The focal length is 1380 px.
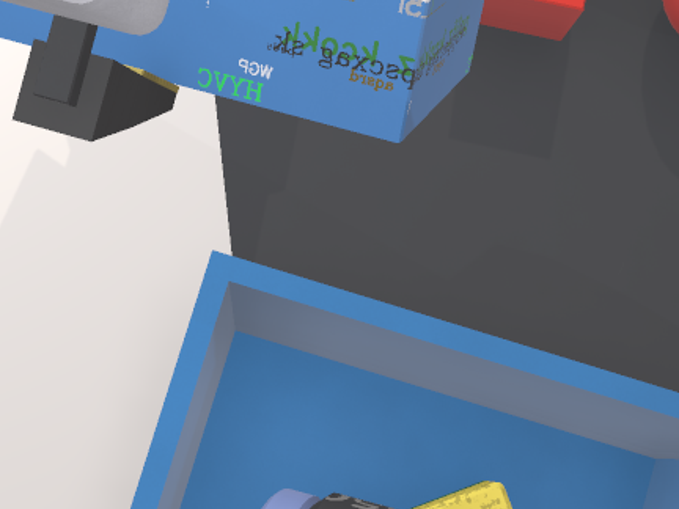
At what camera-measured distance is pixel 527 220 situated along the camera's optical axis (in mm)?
595

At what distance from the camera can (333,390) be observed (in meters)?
0.576

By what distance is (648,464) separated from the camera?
1.902 ft

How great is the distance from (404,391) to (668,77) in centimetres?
18.1

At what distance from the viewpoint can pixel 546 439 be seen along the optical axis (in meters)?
0.579

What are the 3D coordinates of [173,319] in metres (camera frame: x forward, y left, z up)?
(0.579, 0.070, -0.027)

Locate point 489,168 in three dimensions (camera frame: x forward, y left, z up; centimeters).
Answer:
(59.7, -6.5, 3.7)

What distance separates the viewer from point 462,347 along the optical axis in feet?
1.357

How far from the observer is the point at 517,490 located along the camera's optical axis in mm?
575

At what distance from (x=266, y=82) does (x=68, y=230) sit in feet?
0.598

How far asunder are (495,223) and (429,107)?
15.0cm

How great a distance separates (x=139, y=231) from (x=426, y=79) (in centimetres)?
19.2

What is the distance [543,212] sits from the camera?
1.954ft

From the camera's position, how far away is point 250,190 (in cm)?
58.9

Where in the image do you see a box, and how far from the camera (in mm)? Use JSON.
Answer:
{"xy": [305, 8], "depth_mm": 418}
